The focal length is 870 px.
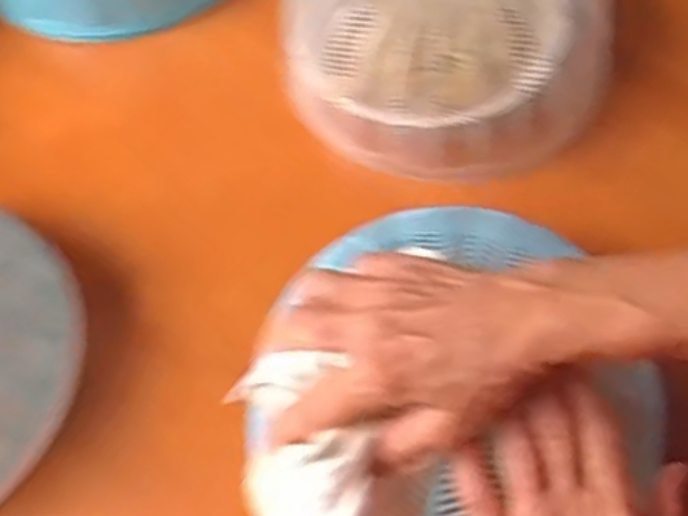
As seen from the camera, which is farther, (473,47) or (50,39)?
(50,39)

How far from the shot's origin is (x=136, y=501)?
1.791ft

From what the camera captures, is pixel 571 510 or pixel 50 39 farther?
pixel 50 39

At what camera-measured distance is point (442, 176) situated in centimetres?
60.7

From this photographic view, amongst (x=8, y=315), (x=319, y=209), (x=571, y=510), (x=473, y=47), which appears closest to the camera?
(x=571, y=510)

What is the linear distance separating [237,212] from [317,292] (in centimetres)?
22.7

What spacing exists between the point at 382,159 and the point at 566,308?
27.2 centimetres

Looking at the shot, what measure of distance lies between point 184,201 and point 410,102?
7.20 inches

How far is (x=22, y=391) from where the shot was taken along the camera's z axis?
520 mm

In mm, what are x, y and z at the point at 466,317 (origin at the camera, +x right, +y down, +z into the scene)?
(54, 25, 386)

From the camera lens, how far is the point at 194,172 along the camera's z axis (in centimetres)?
65.6

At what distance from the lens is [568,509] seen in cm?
41.2

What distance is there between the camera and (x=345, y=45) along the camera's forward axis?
0.60 m

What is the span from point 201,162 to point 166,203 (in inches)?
1.61

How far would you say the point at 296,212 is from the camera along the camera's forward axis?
63.4 centimetres

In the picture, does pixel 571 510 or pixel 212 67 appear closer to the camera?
pixel 571 510

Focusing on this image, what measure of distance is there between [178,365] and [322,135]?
19.1 centimetres

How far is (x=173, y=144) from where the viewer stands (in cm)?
66.6

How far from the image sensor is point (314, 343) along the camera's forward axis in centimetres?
41.3

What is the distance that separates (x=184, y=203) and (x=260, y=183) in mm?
57

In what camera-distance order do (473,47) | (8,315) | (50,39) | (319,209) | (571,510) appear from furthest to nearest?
(50,39) > (319,209) > (473,47) > (8,315) > (571,510)

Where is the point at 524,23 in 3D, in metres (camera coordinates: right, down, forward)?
(0.118, -0.153, 0.546)

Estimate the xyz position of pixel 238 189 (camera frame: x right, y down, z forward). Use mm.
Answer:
(-77, -53, 648)
